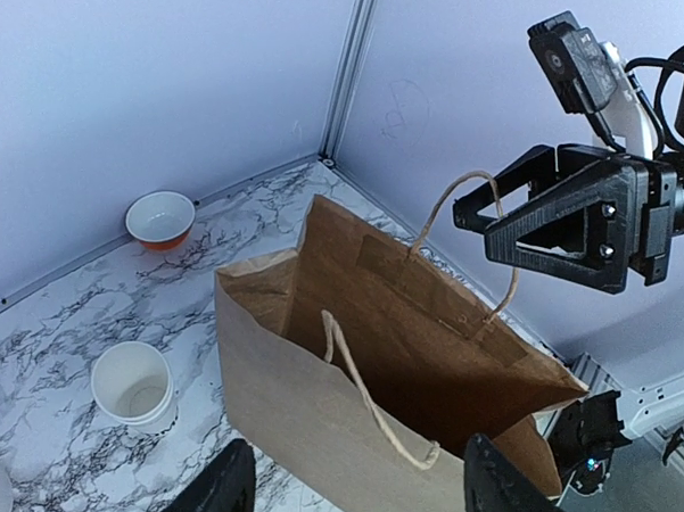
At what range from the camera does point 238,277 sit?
0.785ft

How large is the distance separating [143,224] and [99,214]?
0.082 meters

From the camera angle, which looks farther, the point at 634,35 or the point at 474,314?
the point at 634,35

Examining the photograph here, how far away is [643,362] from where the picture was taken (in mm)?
550

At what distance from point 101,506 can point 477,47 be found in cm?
85.8

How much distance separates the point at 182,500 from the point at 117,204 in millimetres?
633

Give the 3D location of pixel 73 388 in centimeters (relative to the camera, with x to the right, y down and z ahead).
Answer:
(-37.1, 18.1, 42.0)

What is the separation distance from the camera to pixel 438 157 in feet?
2.329

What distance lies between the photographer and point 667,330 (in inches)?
19.58

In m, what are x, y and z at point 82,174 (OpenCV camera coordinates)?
(-0.398, -0.124, 0.489)

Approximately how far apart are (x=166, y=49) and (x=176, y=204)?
0.262 m

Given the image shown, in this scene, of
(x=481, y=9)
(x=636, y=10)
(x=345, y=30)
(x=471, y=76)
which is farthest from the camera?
(x=345, y=30)

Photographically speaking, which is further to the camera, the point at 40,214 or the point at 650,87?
the point at 40,214

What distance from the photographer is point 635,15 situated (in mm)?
348

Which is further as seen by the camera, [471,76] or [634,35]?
[471,76]

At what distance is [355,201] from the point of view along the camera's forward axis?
0.785 m

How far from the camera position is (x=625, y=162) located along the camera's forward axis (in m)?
0.146

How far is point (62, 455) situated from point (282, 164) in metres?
0.697

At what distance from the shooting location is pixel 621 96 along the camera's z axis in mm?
150

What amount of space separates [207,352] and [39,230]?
339 mm

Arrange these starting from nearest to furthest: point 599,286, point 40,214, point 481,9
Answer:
1. point 599,286
2. point 40,214
3. point 481,9

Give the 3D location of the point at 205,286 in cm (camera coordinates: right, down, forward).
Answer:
(-21.6, 4.7, 58.1)

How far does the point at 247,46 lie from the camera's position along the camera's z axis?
0.558 metres
